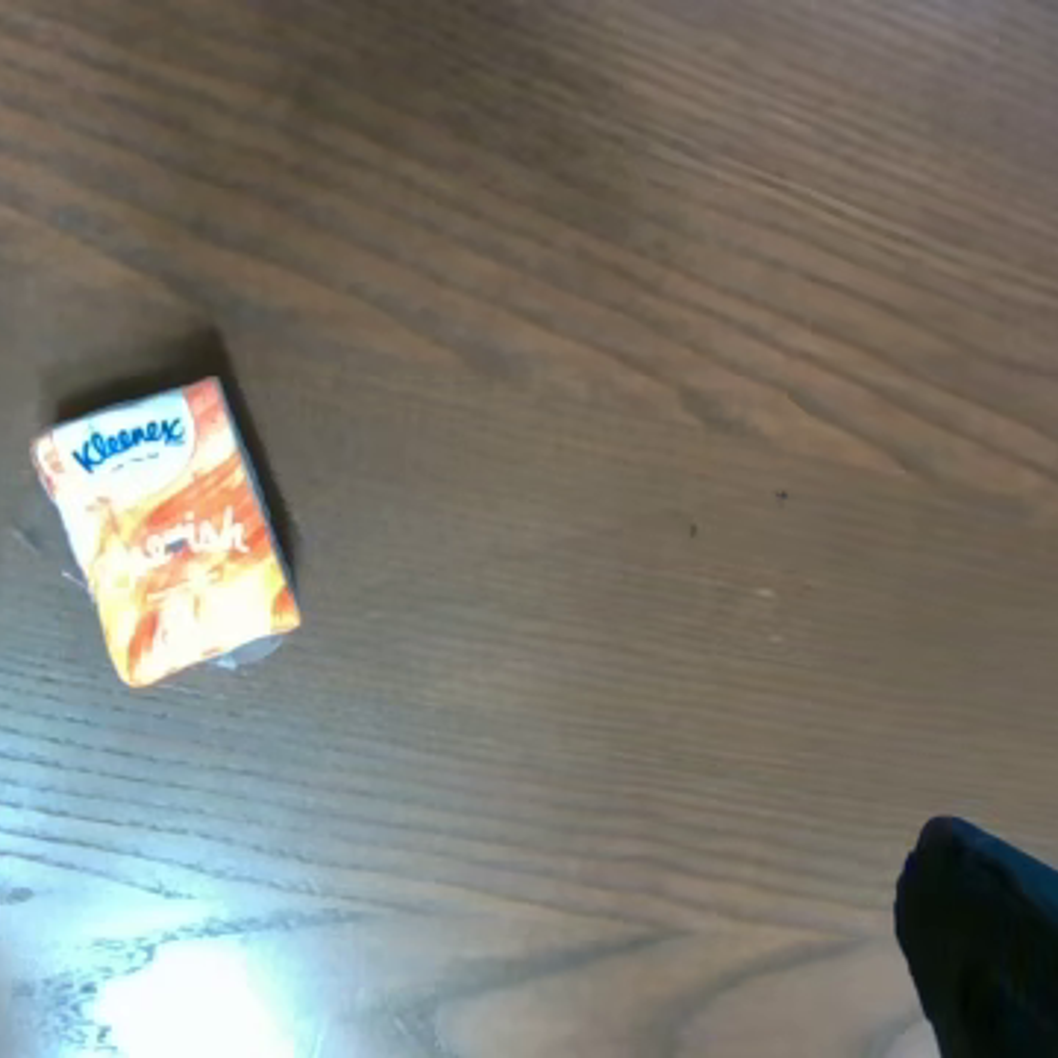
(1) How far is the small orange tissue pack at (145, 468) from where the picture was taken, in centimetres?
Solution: I'd estimate 25.6 cm.
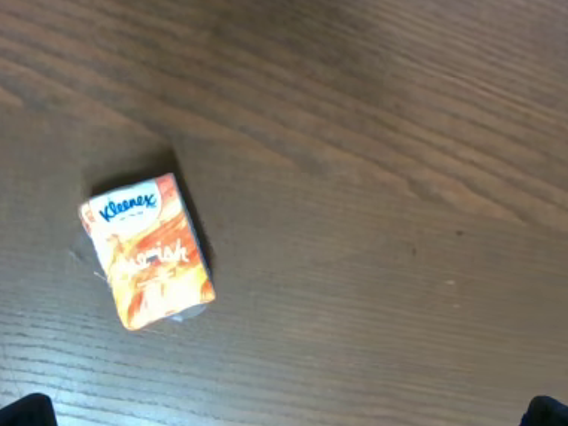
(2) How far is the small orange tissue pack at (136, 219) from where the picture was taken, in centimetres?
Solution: I'd estimate 25.6 cm.
